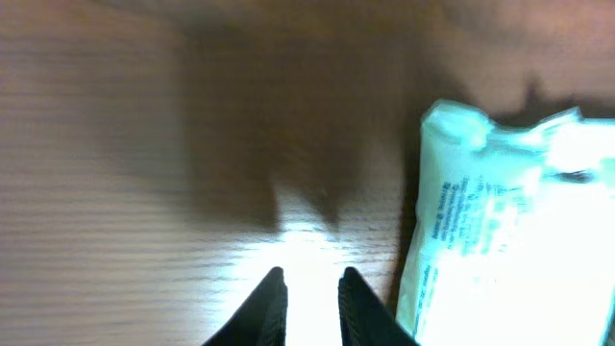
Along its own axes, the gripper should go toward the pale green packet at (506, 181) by 62 mm to the right and 28 mm up.
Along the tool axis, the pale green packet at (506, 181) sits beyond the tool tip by 14 mm.
